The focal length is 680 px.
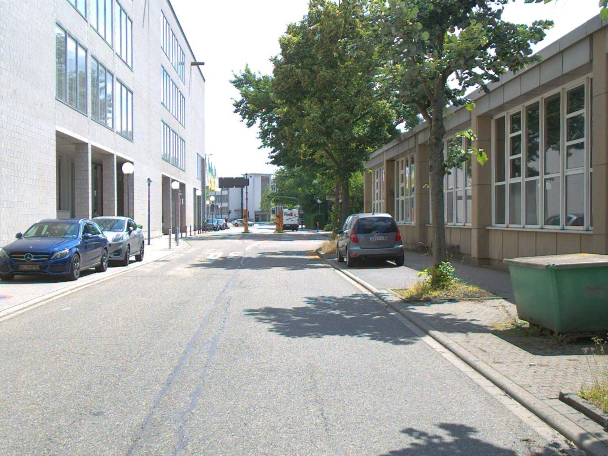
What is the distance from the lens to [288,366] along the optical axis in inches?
279

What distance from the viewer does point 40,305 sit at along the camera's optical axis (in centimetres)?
1228

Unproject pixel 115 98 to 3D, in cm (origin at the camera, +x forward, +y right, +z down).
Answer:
(3683, -1037, -679)

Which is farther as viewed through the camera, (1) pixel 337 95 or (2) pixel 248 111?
(2) pixel 248 111

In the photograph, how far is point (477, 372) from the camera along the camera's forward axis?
6973 millimetres

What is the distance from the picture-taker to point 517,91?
16.9m

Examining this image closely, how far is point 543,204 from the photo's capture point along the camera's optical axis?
16701 millimetres

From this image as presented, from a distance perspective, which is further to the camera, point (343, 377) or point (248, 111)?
point (248, 111)

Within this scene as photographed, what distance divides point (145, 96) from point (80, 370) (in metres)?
41.5

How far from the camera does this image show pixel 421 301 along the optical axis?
12.2 metres

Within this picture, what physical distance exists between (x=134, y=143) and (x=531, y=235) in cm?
3046

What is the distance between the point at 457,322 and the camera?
990 centimetres

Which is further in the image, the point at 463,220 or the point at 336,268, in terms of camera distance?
the point at 463,220

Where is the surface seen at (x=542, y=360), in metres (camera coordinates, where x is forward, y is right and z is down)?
(7.24, 2.50, 1.33)

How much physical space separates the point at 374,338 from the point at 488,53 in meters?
5.30

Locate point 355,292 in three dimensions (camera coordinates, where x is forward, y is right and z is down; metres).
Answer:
(13.82, 1.03, 1.25)

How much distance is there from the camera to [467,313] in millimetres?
10645

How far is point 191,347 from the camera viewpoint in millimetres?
7908

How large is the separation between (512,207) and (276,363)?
13.5 m

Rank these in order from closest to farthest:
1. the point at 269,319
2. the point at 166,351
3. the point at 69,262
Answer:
the point at 166,351, the point at 269,319, the point at 69,262

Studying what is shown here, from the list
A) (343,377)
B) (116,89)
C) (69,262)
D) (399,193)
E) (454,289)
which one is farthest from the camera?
(116,89)

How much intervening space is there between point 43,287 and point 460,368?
1081cm

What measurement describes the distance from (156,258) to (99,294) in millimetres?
12724
